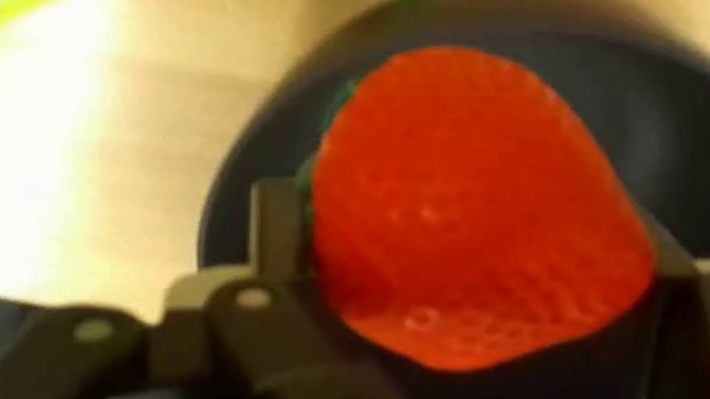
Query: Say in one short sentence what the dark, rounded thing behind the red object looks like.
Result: It looks like a dark bowl or pan.
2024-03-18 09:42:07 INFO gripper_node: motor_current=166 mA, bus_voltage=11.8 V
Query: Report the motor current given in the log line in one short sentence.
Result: The motor current is 166 mA.
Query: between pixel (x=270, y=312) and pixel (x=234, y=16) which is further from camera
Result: Pixel (x=234, y=16).
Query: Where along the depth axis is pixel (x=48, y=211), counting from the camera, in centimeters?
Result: 36.5 cm.
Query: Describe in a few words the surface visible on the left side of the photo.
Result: Pale, wood-like surface
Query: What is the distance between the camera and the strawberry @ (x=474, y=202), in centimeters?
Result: 13.7 cm.
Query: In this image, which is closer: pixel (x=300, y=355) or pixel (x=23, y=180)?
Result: Pixel (x=300, y=355).
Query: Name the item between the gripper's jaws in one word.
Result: Strawberry
